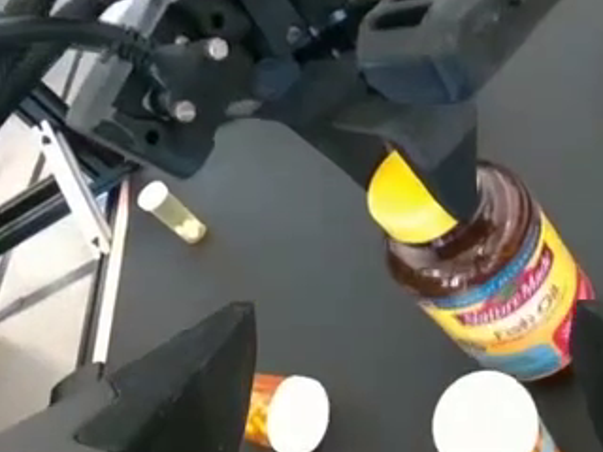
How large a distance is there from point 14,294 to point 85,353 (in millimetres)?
2251

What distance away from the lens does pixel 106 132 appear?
0.575ft

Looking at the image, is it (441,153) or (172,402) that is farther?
(441,153)

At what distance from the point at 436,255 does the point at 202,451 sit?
0.578ft

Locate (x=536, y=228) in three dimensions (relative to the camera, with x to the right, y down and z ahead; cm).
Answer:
(9.7, 0.1, 24.4)

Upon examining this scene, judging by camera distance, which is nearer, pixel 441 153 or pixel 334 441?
pixel 441 153

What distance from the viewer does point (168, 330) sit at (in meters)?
0.514

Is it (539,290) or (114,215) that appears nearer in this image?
(539,290)

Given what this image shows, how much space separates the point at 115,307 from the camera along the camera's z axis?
22.60 inches

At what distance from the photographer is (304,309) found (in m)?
0.442

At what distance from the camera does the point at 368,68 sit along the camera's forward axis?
0.509 feet

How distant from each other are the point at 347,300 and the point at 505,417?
18.7 centimetres

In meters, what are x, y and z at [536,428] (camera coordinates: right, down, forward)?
(0.095, 0.082, 0.241)

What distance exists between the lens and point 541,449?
252 millimetres

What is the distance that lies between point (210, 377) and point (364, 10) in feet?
0.490

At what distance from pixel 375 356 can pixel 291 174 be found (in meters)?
0.218

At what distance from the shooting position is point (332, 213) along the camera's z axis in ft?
1.596

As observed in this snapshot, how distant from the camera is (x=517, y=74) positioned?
0.466 meters

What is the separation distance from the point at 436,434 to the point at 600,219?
0.178m

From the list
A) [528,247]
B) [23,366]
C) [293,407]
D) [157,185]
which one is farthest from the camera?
[23,366]

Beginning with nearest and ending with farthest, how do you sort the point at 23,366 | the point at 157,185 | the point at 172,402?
the point at 172,402, the point at 157,185, the point at 23,366

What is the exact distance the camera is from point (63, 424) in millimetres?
65

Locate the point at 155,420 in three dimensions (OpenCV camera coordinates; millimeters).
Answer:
(-16, 21, 67)
